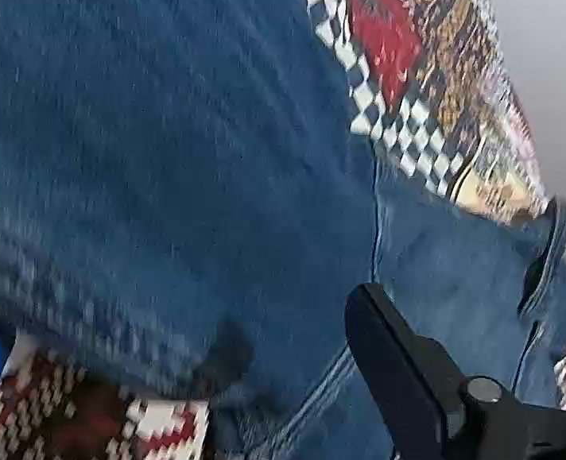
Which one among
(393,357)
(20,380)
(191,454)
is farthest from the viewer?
(191,454)

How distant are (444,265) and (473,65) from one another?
0.400 m

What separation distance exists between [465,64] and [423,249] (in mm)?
367

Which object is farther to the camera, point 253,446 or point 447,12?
point 447,12

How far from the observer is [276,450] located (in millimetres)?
181

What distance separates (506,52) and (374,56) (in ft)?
4.852

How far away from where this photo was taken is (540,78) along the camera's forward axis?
1.556m

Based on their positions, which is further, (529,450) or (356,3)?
(356,3)

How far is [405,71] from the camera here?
370 mm

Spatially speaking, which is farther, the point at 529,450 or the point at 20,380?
the point at 20,380

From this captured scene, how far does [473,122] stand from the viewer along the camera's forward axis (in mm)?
431

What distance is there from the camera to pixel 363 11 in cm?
32.3

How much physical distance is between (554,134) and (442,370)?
6.503 feet

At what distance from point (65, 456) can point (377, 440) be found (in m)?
0.131

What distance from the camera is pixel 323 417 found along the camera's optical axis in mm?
193

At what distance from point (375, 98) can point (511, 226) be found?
17.8 centimetres

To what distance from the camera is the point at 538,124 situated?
67.06 inches

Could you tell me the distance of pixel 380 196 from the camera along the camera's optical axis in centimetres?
27.0

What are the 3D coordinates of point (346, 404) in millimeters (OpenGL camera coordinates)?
(29, -75, -200)

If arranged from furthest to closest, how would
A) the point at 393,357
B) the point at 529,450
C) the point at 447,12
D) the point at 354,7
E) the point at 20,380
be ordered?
the point at 447,12 > the point at 354,7 > the point at 20,380 > the point at 393,357 > the point at 529,450

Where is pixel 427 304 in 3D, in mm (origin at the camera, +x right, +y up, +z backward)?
(84, -44, -273)

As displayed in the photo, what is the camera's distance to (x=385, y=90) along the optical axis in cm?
34.4

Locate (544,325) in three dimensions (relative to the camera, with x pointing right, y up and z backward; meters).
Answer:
(0.282, -0.108, -0.461)
